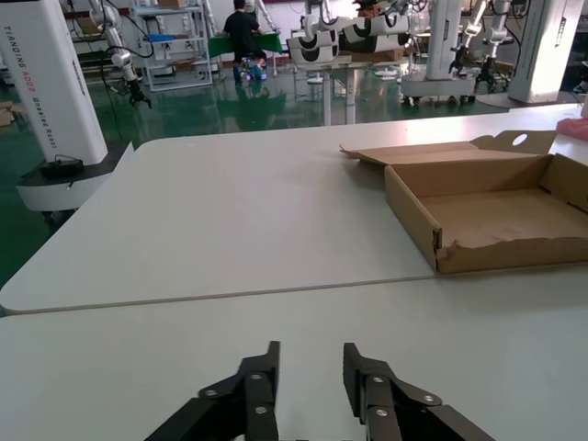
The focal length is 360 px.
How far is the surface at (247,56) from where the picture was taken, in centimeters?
459.0 centimeters.
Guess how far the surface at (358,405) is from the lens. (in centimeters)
13.9 centimeters.
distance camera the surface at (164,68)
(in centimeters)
489.6 centimeters.
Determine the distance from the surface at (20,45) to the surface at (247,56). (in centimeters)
332.3 centimeters.
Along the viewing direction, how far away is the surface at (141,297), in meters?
0.359 meters.
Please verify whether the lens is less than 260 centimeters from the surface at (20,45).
Yes.
